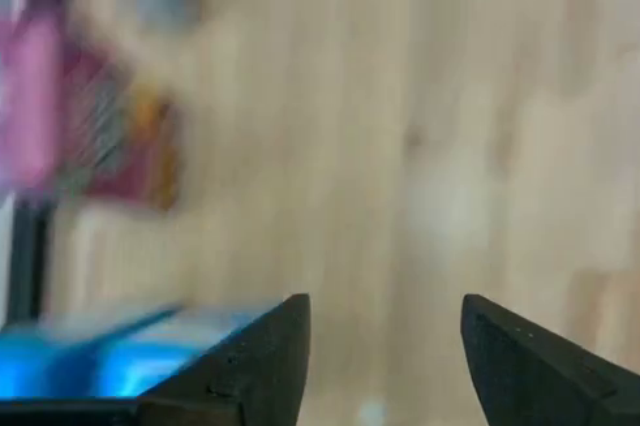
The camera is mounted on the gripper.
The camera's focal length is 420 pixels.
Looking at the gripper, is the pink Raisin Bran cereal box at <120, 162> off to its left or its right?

left

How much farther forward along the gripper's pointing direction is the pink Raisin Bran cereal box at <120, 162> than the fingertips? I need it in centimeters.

10.0

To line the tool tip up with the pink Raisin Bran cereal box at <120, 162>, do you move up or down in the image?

up

